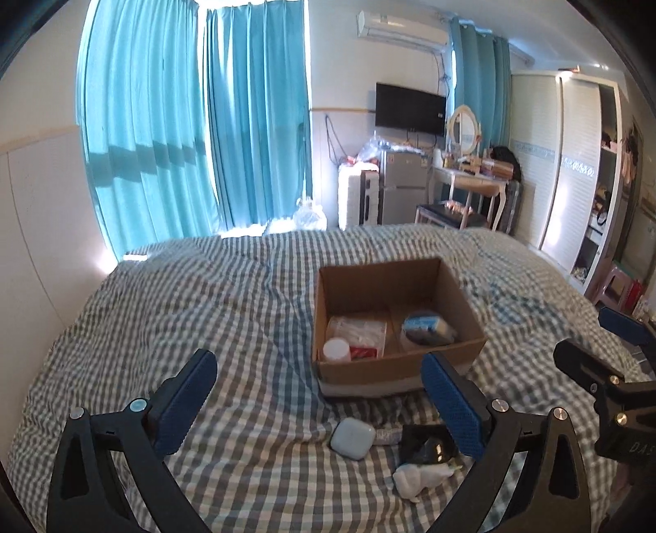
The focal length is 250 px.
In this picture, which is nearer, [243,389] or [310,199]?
[243,389]

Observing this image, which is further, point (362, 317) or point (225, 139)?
point (225, 139)

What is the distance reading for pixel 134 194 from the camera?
2.964ft

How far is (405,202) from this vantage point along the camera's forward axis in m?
1.991

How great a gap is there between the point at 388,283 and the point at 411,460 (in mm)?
291

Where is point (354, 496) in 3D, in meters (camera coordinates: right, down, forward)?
(0.036, 0.220, 0.186)

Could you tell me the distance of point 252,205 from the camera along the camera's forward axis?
2.325 m

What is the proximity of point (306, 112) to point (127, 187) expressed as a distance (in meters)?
1.677

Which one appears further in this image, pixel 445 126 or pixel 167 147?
pixel 445 126

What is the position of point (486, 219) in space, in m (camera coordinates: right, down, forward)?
(1.267, -0.467, 1.561)

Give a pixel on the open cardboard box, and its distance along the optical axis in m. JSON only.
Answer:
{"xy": [393, 324], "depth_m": 0.429}

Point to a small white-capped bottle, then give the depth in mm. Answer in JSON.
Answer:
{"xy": [337, 350], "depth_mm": 294}

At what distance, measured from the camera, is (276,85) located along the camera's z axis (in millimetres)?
1723

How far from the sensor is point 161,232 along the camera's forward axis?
1.189 metres

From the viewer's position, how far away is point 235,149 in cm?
198.5

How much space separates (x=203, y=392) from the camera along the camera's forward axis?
0.089 meters

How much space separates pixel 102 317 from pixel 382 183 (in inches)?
78.59

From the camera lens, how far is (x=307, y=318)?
0.457 metres

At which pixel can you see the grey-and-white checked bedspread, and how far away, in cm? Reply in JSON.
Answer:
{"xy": [205, 311], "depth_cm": 39.9}

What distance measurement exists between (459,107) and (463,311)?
2538 millimetres
